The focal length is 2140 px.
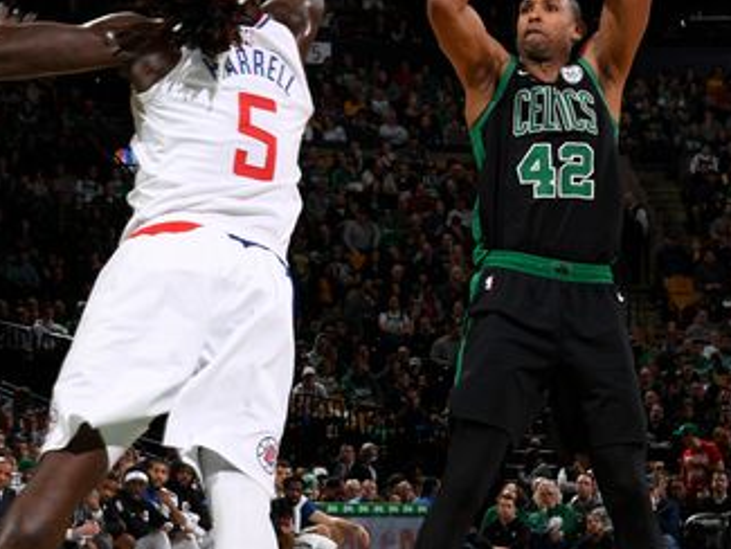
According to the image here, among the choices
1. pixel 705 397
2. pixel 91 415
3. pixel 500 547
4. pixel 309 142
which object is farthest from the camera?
pixel 309 142

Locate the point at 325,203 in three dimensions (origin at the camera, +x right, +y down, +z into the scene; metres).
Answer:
(-0.63, -1.10, 33.42)

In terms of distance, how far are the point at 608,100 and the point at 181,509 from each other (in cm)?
1190

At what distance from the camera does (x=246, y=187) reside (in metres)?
5.64

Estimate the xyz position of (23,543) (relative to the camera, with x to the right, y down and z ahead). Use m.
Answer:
(-0.83, 0.65, 5.28)

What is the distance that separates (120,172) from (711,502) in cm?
1366

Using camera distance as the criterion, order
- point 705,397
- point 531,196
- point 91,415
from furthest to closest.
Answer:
point 705,397, point 531,196, point 91,415

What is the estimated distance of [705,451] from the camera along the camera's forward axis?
79.0ft

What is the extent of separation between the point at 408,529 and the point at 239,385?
16.8m

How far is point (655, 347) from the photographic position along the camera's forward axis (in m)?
30.5

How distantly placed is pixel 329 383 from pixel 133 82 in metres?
22.8

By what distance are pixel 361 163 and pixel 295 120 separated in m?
28.9

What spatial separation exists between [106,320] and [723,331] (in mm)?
26298

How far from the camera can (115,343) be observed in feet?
17.5

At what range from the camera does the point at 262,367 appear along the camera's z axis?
17.9ft

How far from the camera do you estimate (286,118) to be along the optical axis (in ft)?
19.0

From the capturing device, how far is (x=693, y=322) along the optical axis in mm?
31140

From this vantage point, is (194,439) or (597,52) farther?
(597,52)

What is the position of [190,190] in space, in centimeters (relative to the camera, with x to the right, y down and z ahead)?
(-46, -22, 559)

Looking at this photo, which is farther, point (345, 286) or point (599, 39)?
point (345, 286)

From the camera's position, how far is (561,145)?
690 cm

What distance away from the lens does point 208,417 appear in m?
5.37

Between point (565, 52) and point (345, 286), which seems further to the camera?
point (345, 286)
